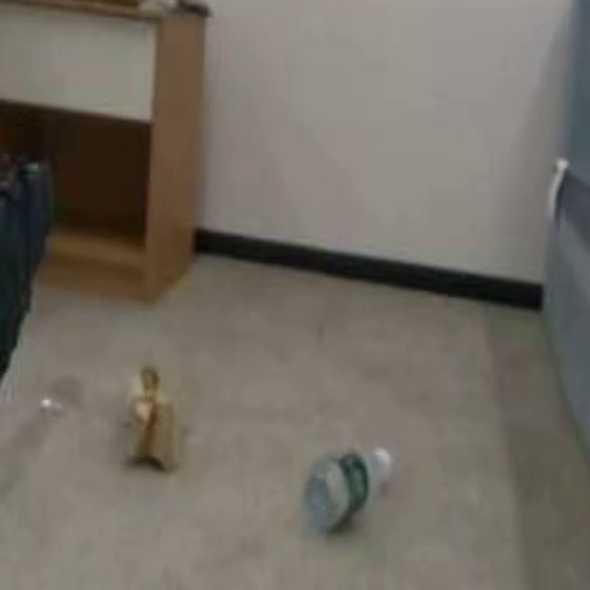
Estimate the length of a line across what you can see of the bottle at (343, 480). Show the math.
Physical size ~ 7.7 cm
Endpoints: (321, 459), (366, 503)
Apparent size = sqrt((366 - 321)**2 + (503 - 459)**2) = 63 px
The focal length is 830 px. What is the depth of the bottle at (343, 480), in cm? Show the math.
Distance from the camera = focal length * physical size / apparent size = 830 * 7.7 / 63 = 101.4 cm
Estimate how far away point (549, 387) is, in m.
1.561
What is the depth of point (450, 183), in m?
1.974
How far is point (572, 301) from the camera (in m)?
1.330
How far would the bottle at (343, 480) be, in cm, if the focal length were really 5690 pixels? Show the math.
Distance from the camera = focal length * physical size / apparent size = 5690 * 7.7 / 63 = 695.4 cm
